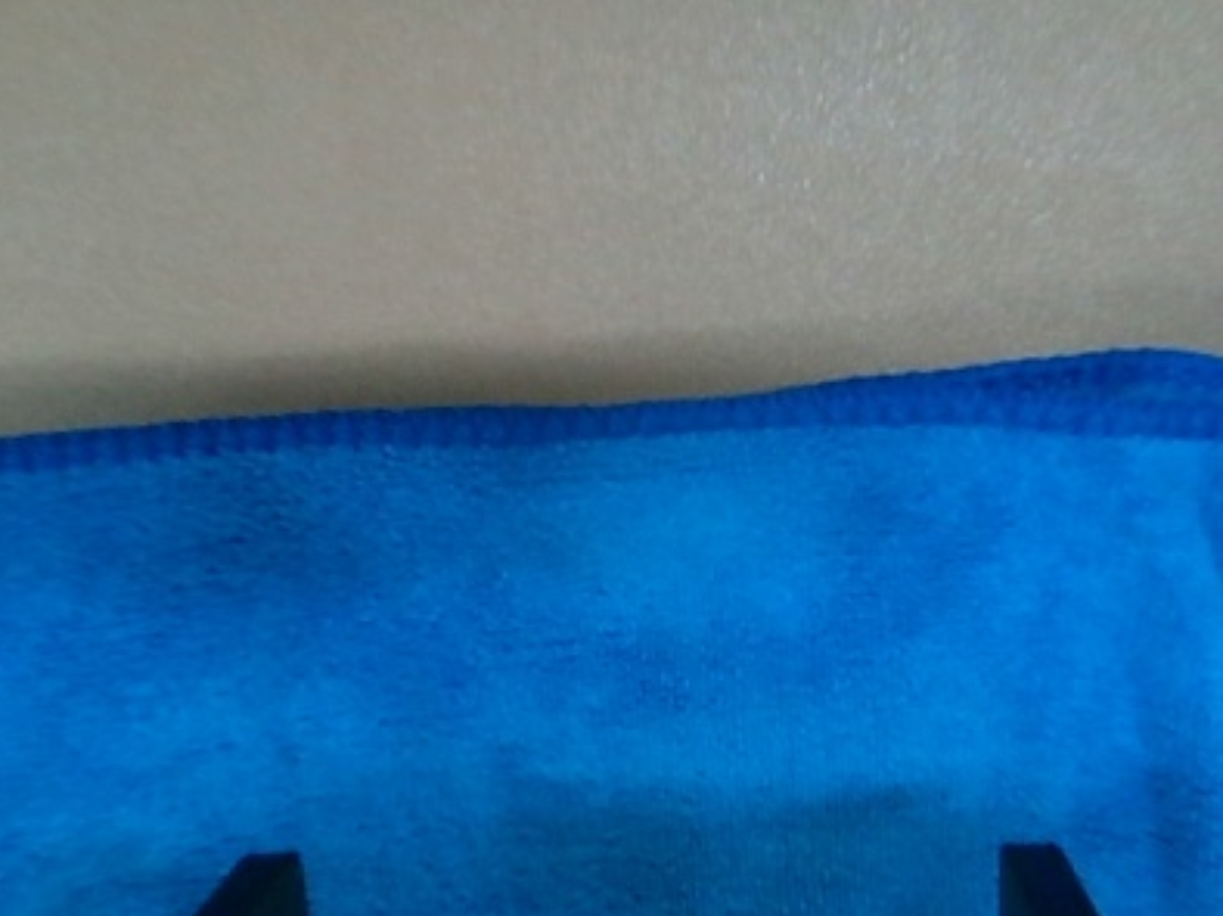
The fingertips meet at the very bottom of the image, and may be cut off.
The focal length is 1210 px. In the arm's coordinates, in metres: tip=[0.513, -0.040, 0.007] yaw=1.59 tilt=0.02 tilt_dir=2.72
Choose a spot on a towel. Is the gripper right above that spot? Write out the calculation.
Towel: at (668, 653)
Where the gripper would land: (657, 853)
Offset right in the picture ~ 0.003 m
Offset up in the picture ~ 0.029 m
Picture right, in the arm's axes = (cos(yaw), sin(yaw)) = (cos(1.59), sin(1.59)) = (-0.019, 1.000)
Picture up, in the arm's axes = (-sin(yaw), cos(yaw)) = (-1.000, -0.019)
Move = offset right * picture right + offset up * picture up = 0.003 * (-0.019, 1.000) + 0.029 * (-1.000, -0.019) = (-0.029, 0.002) m
Goal = tip + move = (0.513, -0.040) + (-0.029, 0.002) = (0.484, -0.038) m
Length of the move = sqrt((-0.029)**2 + 0.002**2) = 0.029 m
Lined up (within 0.02 m)? 0.029 >= 0.02, so no
